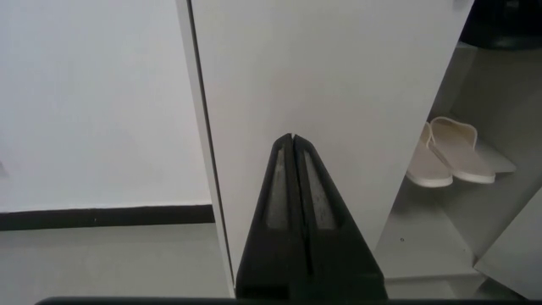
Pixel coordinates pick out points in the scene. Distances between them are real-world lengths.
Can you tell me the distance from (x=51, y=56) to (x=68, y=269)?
0.469 metres

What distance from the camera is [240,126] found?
0.260 m

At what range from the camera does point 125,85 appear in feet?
1.652

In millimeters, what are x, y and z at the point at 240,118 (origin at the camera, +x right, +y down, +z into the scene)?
(-27, -35, 254)

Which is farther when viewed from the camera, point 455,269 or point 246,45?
point 455,269

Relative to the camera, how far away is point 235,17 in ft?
0.668

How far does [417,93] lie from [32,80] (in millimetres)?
612

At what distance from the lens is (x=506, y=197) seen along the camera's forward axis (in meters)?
0.447

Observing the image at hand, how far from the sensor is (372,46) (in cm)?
22.9

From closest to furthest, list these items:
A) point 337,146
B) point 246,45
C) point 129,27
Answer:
point 246,45, point 337,146, point 129,27

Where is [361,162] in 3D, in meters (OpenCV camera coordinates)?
(0.100, 0.007, 0.306)

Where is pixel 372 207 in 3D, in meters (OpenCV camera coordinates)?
(0.131, 0.067, 0.356)

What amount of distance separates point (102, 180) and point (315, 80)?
582 millimetres

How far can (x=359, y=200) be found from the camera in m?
0.345

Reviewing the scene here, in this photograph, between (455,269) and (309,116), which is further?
(455,269)

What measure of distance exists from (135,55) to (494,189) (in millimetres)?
653

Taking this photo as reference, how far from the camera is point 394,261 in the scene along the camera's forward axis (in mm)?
526

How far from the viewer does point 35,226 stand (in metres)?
0.692

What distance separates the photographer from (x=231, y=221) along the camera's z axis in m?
0.340

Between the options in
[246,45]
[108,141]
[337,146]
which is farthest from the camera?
[108,141]

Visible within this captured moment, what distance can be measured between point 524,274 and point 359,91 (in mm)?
460

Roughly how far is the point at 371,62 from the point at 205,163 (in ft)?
0.589

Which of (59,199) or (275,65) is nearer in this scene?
(275,65)
